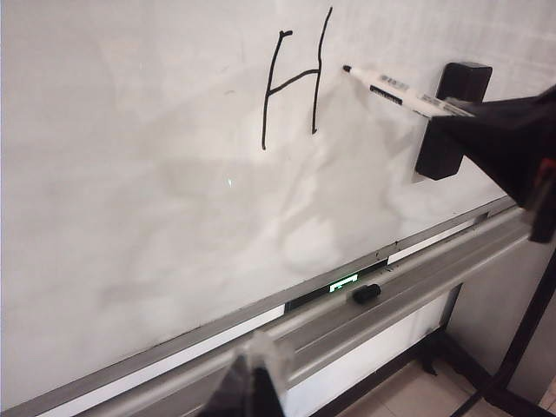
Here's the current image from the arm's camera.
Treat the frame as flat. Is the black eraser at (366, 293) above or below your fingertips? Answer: Above.
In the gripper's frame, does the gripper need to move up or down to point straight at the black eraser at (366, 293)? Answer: down
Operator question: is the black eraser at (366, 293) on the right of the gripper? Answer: Yes.
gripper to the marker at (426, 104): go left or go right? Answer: right
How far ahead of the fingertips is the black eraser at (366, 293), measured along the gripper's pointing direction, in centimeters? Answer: 29.7
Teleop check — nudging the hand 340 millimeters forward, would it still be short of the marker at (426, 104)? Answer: No.
